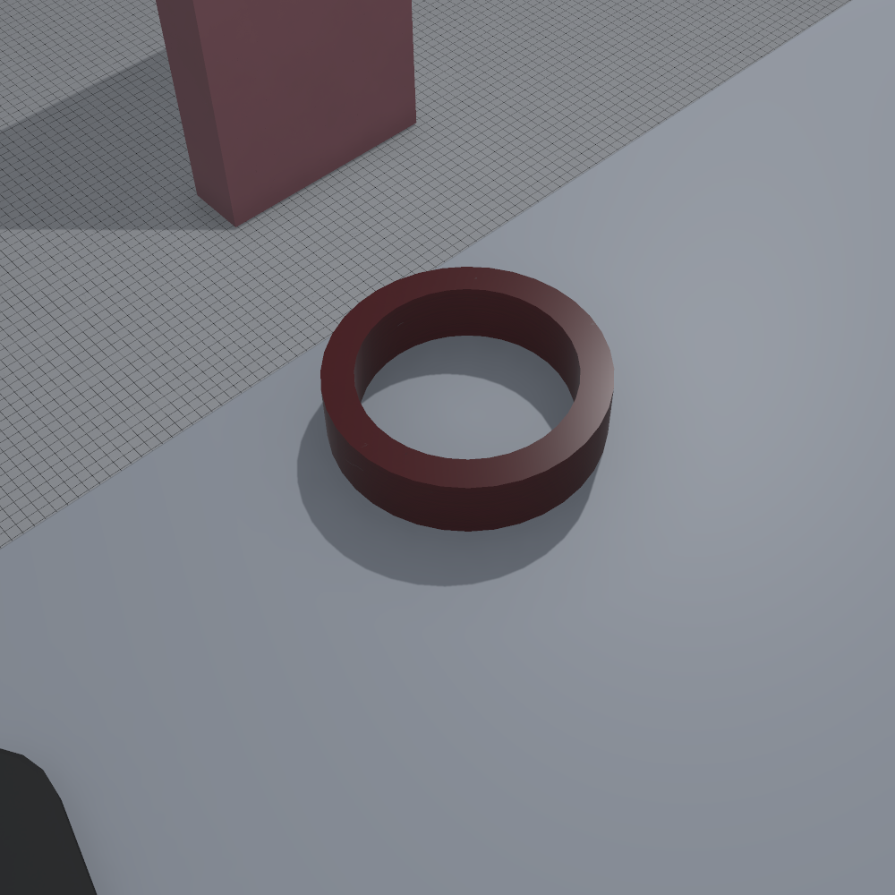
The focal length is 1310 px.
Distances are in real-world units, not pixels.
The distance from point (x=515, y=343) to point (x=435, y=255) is 0.94 m.
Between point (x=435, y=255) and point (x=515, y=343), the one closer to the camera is point (x=515, y=343).
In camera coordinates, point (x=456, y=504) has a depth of 0.42 m.
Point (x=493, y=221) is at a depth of 1.43 m.
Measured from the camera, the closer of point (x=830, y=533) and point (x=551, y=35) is point (x=830, y=533).
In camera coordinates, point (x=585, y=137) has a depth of 1.52 m.
